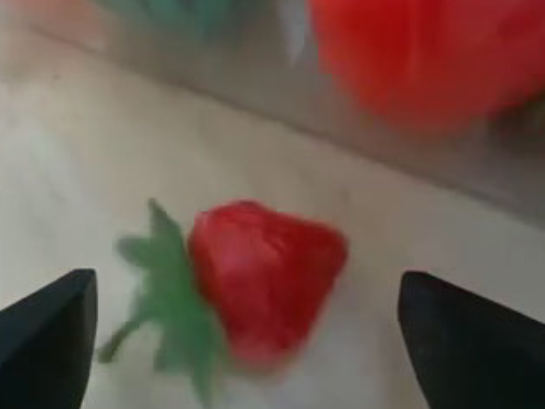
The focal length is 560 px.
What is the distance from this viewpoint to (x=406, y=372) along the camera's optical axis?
12.4 centimetres

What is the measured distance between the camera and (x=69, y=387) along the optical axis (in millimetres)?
87

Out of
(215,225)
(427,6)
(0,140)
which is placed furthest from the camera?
(0,140)

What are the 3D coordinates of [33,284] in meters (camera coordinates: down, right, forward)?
(0.019, -0.057, 0.127)

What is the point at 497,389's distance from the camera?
0.082m

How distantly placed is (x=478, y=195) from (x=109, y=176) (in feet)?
0.304

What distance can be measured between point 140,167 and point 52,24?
60 mm

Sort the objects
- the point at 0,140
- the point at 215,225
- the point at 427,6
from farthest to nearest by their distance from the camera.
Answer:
the point at 0,140, the point at 215,225, the point at 427,6

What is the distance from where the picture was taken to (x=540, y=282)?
0.439 feet

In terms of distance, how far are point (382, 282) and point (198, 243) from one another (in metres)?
0.044

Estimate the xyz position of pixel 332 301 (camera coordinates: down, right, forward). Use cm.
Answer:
(2.2, 1.3, 13.0)

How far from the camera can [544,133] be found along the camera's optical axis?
0.127 metres

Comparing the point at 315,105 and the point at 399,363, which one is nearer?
the point at 399,363

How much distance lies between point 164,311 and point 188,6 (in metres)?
0.069

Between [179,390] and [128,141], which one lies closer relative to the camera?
[179,390]

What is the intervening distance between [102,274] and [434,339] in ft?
0.246

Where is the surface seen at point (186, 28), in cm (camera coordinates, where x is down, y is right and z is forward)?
(-4.1, -2.0, 12.6)

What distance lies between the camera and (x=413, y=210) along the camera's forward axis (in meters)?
0.141

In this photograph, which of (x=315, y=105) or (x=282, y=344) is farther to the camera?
(x=315, y=105)

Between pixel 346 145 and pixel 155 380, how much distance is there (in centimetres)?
7.5

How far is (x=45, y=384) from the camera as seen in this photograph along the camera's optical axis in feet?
0.249

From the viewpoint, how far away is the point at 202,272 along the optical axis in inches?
4.70

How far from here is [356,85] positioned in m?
0.114
